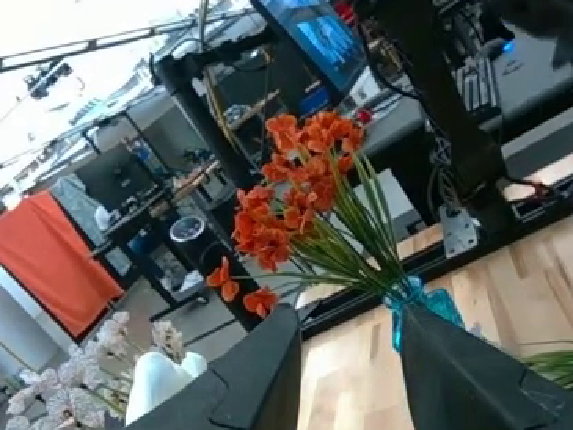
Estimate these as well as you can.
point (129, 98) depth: 543.4 centimeters.
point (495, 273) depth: 66.8 centimeters.
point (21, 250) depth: 537.6 centimeters.
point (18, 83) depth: 516.0 centimeters.
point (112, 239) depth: 428.5 centimeters.
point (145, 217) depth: 431.0 centimeters.
